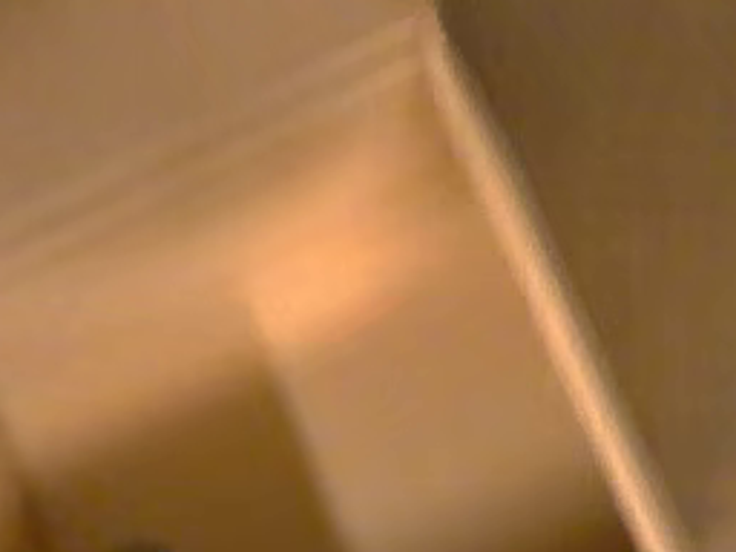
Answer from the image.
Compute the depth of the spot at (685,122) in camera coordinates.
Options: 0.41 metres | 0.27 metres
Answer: 0.27 metres
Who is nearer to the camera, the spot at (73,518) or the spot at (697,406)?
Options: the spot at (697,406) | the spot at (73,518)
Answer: the spot at (697,406)
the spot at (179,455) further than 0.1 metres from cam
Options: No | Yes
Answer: Yes
